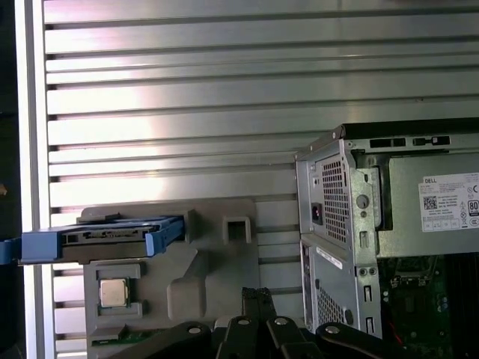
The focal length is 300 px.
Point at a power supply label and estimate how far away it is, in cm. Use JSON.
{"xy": [447, 197], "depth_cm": 22.4}
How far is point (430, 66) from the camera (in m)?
0.39
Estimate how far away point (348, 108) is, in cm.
38.5
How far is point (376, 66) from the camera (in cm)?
38.7
